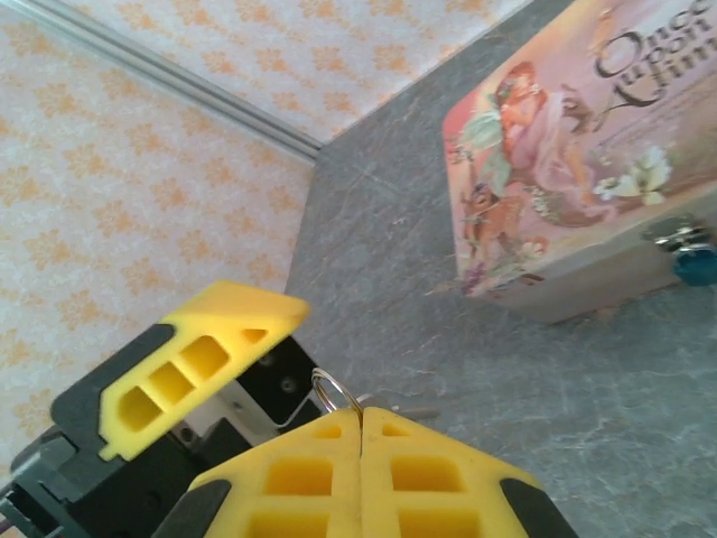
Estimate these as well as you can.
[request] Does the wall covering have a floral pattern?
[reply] Yes, it has an orange floral pattern on a pale background.
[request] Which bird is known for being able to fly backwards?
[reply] The hummingbird
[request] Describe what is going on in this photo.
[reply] Yellow and black gripper fingers, two of them pressed together, appear at the bottom with a metal ring at their tips. To the right is a pink box decorated with fairy-tale art and flowers, fastened at the front with a small lock. Behind them are walls covered in a pale paper with an orange floral pattern.
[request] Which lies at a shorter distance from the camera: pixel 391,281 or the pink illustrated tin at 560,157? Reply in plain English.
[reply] That's the pink illustrated tin at 560,157.
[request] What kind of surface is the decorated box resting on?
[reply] A grey, marble-look surface
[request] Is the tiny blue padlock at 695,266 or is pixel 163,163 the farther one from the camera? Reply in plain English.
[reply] Pixel 163,163 is the farther one.
